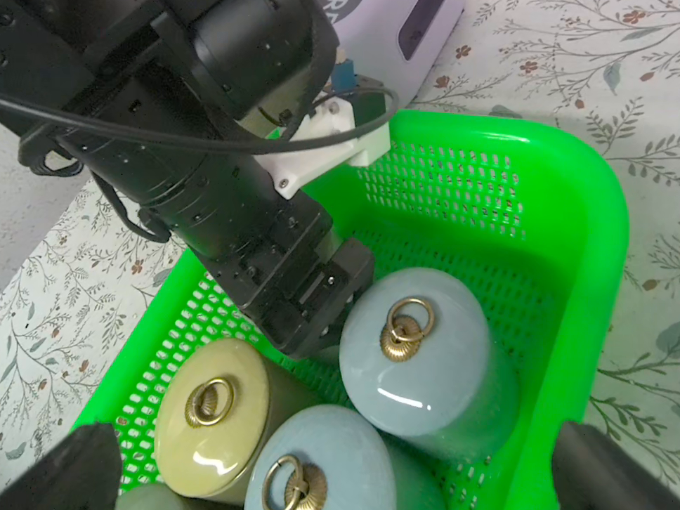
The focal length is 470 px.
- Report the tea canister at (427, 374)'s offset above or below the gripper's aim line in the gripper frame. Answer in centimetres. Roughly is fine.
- down 9 centimetres
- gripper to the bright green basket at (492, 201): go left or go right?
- right
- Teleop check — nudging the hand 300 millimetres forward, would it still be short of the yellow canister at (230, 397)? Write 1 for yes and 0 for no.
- 0
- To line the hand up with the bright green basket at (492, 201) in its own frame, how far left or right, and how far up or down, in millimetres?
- right 104 millimetres, down 64 millimetres
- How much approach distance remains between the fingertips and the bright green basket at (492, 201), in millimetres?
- 220 millimetres
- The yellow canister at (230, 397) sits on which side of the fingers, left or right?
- left
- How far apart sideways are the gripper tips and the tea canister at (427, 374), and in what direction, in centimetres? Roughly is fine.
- right 4 centimetres
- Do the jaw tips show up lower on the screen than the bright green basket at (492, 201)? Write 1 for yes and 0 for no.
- 1
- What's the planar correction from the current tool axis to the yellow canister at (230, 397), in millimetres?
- left 59 millimetres, down 126 millimetres
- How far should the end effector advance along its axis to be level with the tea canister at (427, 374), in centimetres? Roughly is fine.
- 10 centimetres
